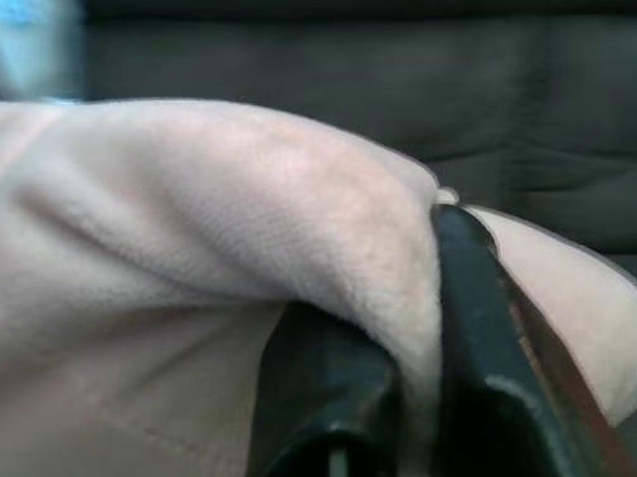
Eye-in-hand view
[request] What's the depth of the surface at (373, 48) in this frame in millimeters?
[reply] 762mm
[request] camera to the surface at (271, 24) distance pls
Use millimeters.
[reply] 763mm
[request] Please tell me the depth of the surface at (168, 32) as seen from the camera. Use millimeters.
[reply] 774mm
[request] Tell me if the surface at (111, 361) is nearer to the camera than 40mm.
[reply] no
